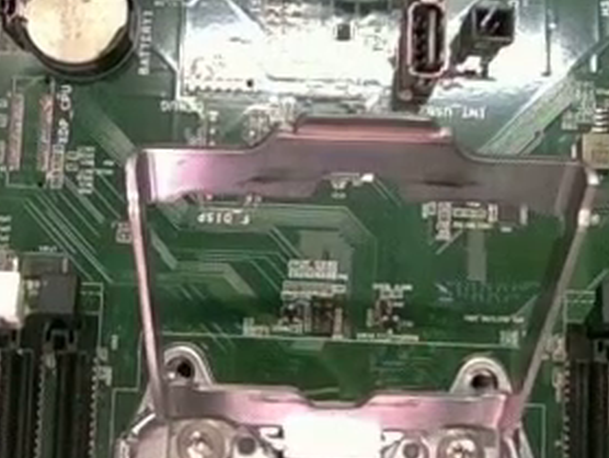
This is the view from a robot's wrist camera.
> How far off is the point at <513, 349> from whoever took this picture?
It's 16.2 centimetres away.
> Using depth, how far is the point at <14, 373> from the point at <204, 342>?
About 3.5 centimetres, straight-line.
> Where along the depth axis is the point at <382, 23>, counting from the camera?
Somewhere near 16.9 centimetres.
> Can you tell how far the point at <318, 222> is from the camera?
Depth: 16.4 centimetres.
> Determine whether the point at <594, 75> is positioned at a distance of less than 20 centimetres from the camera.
Yes
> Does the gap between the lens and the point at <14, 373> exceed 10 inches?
No
